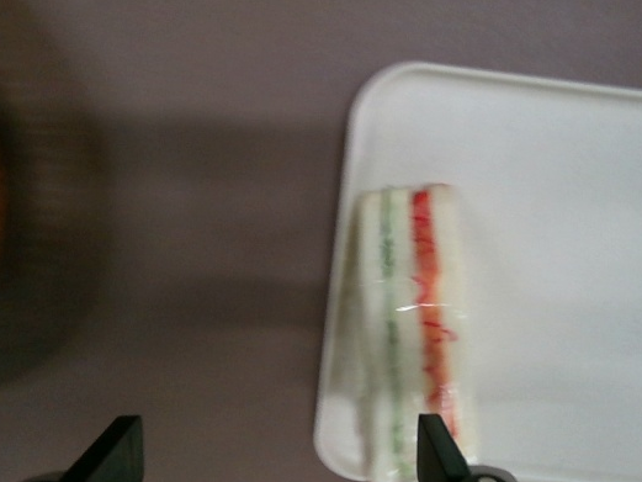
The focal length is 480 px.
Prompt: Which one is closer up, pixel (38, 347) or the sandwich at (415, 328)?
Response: the sandwich at (415, 328)

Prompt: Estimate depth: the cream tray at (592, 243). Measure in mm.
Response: 273 millimeters

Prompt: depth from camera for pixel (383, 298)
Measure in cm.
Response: 24.0 centimeters

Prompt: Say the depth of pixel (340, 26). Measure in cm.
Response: 25.1 centimeters

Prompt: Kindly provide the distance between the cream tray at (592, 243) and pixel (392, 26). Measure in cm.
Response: 16.9 centimeters

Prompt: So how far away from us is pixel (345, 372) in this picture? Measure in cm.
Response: 31.1 centimeters

